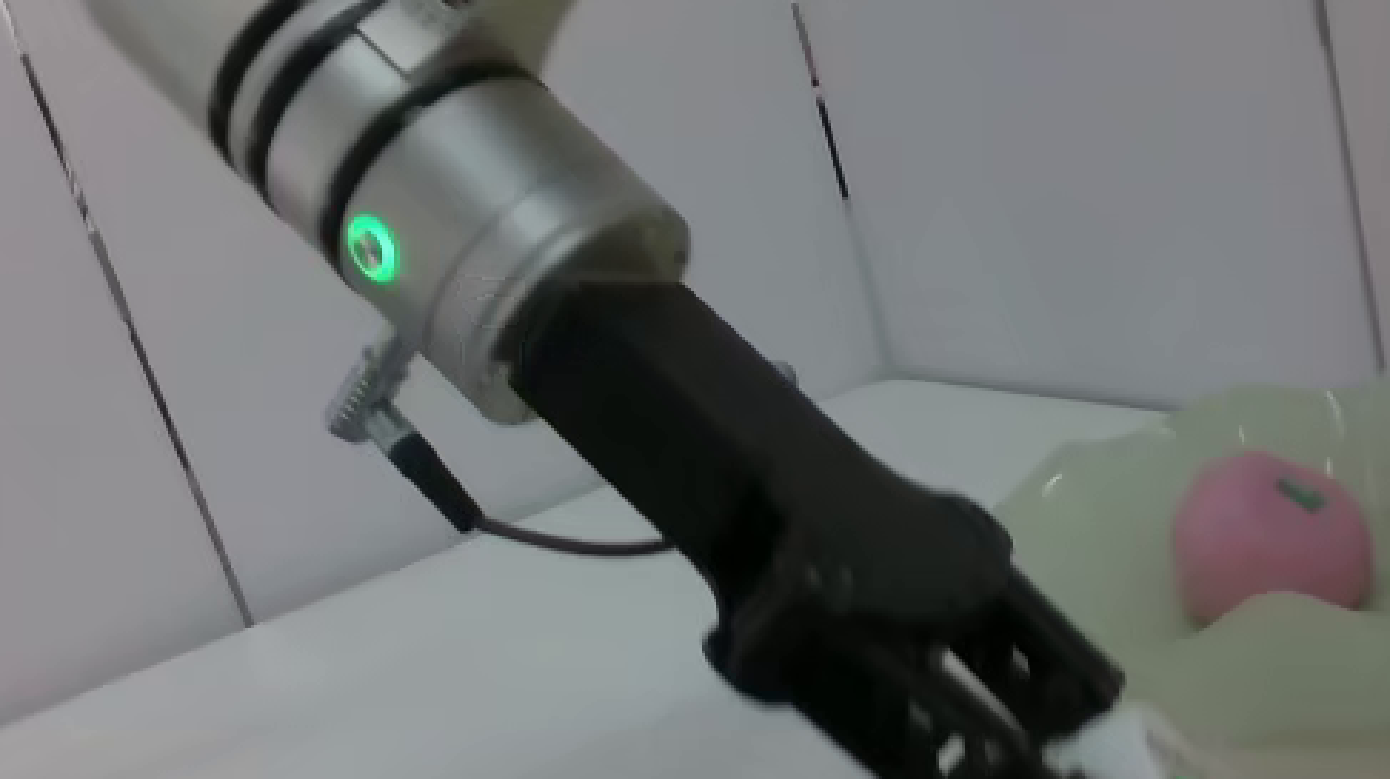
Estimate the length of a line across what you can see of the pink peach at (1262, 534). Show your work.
Actual span ≈ 6.0 cm
Edge pixels: (1174, 544), (1367, 523)
Apparent span = √((1367 - 1174)² + (544 - 523)²) = 194 px
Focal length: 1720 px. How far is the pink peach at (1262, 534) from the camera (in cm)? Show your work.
Distance = focal length · actual span / apparent span = 1720 · 6.0 / 194 = 53.2 cm
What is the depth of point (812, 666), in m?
0.31
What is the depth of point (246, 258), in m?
0.90
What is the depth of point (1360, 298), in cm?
70.5
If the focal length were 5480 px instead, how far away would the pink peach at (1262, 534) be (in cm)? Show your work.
Distance = focal length · actual span / apparent span = 5480 · 6.0 / 194 = 169.5 cm
